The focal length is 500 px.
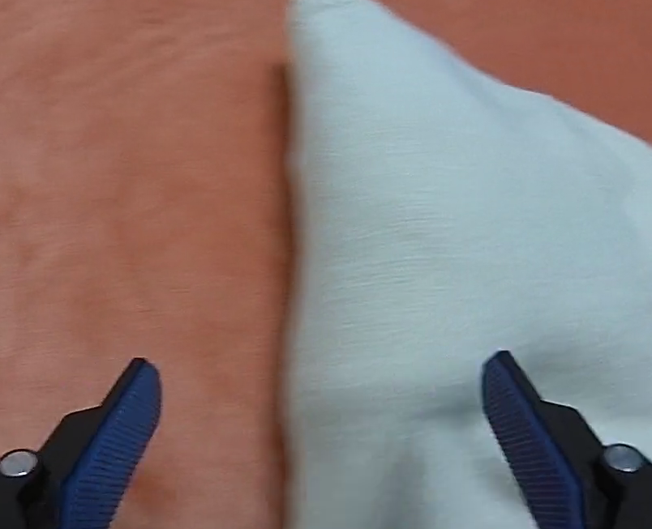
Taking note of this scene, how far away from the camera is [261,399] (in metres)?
0.209

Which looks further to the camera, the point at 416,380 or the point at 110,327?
the point at 110,327

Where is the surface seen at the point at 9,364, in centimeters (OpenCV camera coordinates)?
(-13.8, 4.7, 18.2)

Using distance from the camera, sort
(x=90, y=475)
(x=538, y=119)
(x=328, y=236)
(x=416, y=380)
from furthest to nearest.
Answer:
(x=538, y=119), (x=328, y=236), (x=416, y=380), (x=90, y=475)

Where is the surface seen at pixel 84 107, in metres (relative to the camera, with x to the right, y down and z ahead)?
(-0.133, -0.084, 0.239)

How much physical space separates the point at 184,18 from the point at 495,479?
306 mm

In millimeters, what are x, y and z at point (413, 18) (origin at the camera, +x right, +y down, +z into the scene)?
(68, -185, 338)

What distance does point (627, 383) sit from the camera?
0.633ft

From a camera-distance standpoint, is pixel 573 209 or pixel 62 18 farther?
pixel 62 18

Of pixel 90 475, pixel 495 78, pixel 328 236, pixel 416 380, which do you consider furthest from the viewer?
pixel 495 78

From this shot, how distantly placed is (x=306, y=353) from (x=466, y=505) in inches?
3.16

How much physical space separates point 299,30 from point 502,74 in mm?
190

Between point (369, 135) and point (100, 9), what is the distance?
0.704ft

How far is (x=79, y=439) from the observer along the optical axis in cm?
8.5

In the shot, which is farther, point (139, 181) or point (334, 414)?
point (139, 181)

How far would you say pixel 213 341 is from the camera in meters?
0.213

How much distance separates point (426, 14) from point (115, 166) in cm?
26.1

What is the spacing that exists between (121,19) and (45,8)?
0.058 metres

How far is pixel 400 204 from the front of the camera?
0.182m

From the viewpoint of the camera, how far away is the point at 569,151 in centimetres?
22.0

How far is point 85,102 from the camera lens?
0.240 meters

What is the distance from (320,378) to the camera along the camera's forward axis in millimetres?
167

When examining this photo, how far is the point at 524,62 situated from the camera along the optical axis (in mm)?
355
